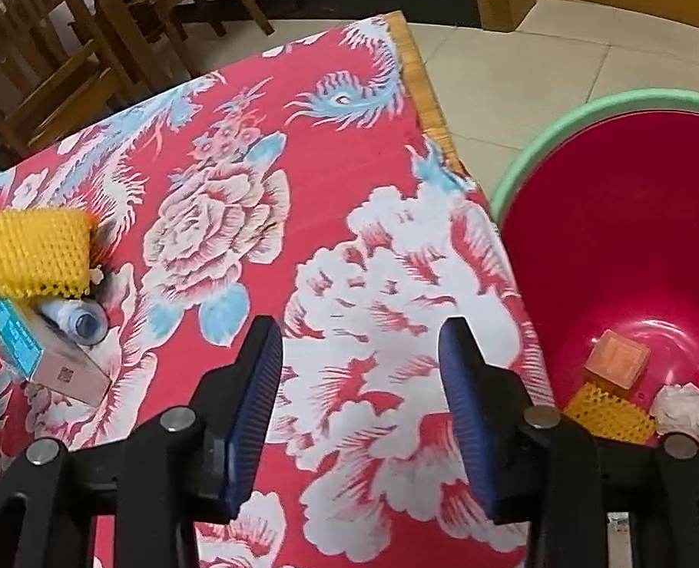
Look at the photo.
1. is the spot at pixel (117, 39) further away than 70 cm from cam
(Y/N)
Y.
2. How far into the scene is the spot at pixel (60, 120), counting from the camera? Round it.
98 cm.
3. Compute the depth of the spot at pixel (360, 3) in camera coordinates. Round it.
146 cm.
4. Tell me the distance between the camera and the spot at pixel (622, 216). Round it.
32 cm.
5. How far is the spot at pixel (514, 480) from where the picture was taken? Round it.
7 cm.
6. camera to the spot at pixel (147, 25) distance pls
Round it.
137 cm.
7. what is distance of the spot at pixel (405, 303) to the camera
Round it.
21 cm.
